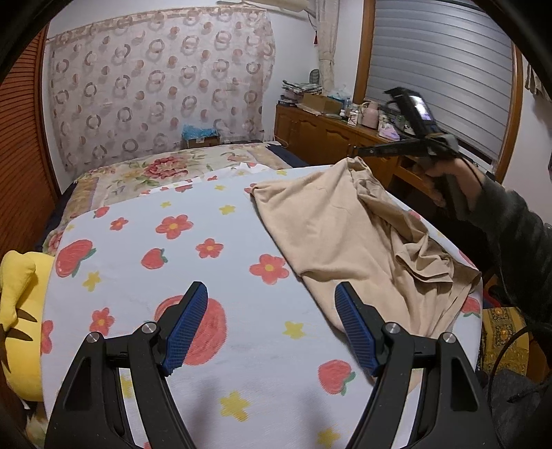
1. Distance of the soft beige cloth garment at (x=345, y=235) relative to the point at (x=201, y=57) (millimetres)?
2057 mm.
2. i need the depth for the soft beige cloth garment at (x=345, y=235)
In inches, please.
11.3 in.
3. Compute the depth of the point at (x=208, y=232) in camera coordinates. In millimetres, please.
279 mm.
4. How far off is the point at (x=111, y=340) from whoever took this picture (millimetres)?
64 mm.
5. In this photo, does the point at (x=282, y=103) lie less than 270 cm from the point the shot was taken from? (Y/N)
Y.
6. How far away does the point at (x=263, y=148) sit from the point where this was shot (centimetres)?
142.0 cm.
